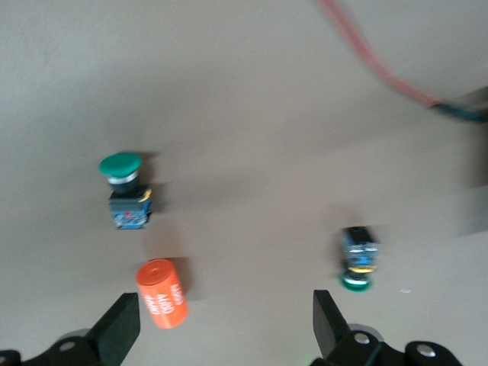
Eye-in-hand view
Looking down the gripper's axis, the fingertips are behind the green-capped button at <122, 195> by fourteen centimetres.
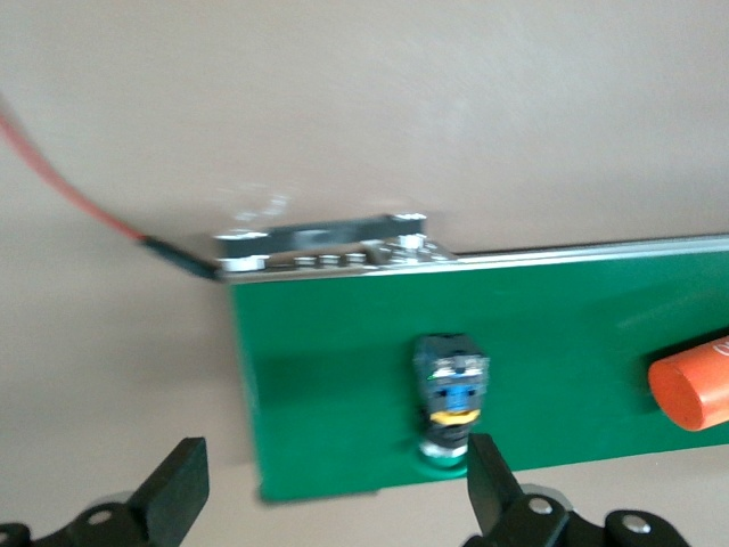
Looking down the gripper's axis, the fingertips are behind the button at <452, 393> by nine centimetres.
